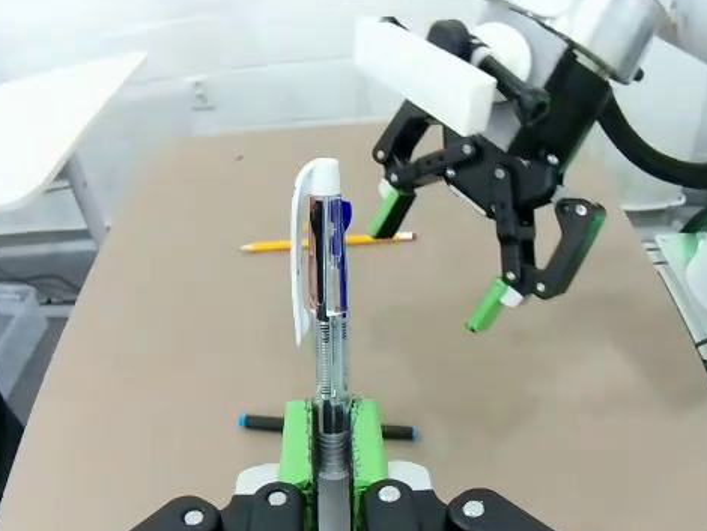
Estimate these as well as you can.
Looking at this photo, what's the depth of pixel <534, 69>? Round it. About 24 cm
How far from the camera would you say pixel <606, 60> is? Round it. About 24 cm
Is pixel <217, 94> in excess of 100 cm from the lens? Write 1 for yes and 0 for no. 1
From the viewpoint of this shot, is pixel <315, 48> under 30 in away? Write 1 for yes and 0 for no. 0
